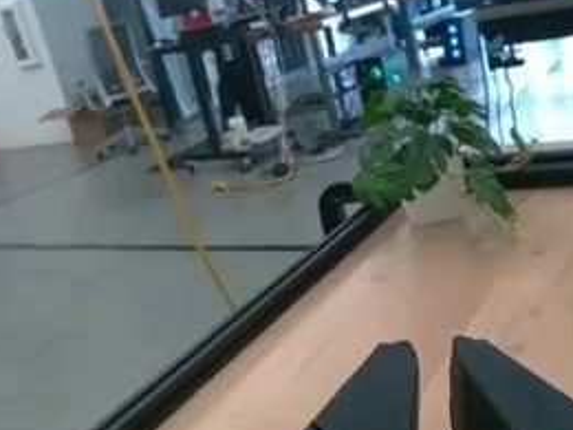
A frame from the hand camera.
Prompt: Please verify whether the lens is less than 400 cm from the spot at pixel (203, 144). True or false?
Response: false

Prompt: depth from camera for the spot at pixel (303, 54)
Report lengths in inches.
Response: Roughly 184 in from the viewpoint.

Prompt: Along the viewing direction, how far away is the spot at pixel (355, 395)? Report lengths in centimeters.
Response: Close to 8 cm.

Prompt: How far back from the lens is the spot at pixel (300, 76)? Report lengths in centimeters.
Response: It's about 471 cm away.

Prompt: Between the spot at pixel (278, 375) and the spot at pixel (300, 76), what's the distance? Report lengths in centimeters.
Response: Roughly 433 cm.

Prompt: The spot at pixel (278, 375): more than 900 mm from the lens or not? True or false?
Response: false

